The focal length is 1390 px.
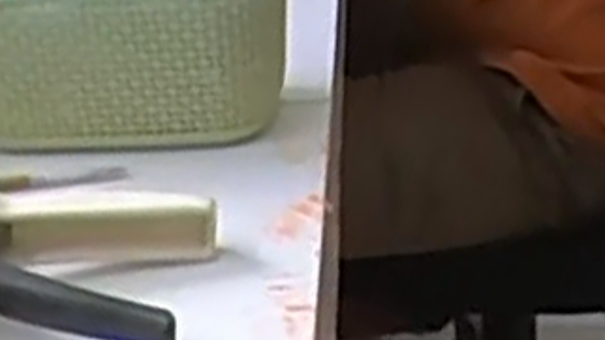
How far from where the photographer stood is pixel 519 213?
4.467ft

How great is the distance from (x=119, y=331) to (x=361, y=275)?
2.978 ft

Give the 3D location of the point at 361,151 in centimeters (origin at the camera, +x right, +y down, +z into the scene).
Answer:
(5.3, -1.7, 124.1)

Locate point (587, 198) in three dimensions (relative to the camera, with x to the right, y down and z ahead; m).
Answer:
(0.271, 0.027, 1.315)

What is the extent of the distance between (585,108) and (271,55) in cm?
73.8

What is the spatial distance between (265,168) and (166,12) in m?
0.084

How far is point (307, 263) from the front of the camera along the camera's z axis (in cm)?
54.9

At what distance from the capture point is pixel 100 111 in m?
0.665

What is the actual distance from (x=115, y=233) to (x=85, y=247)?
13mm

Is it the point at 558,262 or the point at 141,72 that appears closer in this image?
the point at 141,72

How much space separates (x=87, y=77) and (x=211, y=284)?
0.163m

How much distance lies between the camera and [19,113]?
0.672 meters

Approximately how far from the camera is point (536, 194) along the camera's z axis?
1.349 m

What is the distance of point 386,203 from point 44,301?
808mm

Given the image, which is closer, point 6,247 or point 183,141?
point 6,247

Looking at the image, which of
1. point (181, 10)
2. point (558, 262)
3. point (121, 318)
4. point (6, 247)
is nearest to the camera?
point (121, 318)

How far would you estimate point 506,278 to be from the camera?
4.401 ft

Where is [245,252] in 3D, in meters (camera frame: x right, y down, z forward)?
(-0.023, 0.033, 0.565)

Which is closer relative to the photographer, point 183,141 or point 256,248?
point 256,248

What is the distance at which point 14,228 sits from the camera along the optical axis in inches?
21.37

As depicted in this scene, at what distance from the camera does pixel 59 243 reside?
545mm

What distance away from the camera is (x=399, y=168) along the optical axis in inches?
49.99

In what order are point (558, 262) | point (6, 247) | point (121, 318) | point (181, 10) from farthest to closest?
point (558, 262) → point (181, 10) → point (6, 247) → point (121, 318)
